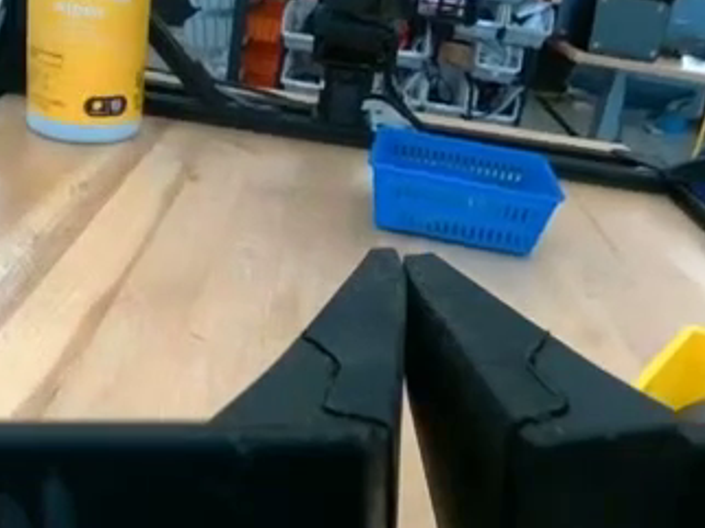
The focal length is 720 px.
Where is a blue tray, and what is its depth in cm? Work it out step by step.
Location: (467, 193)
Edges: (373, 175), (554, 209)
Span in pixels = sqrt((554 - 373)^2 + (209 - 175)^2) = 184 px
Physical span: about 13.4 cm
Distance from the camera = focal length * physical span / span in pixels = 720 * 13.4 / 184 = 52.4 cm
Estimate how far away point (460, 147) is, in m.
0.629
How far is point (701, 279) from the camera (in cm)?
56.8
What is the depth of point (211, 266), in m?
0.473
